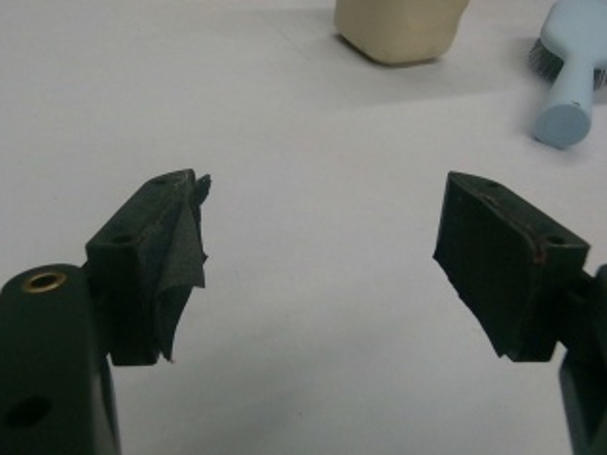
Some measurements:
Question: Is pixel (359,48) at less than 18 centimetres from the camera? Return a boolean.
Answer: false

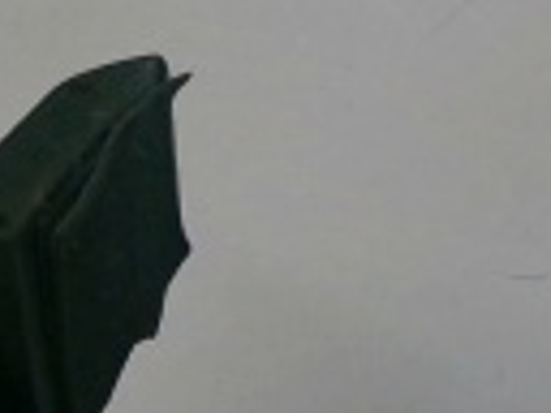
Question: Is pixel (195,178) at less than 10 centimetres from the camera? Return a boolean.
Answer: false

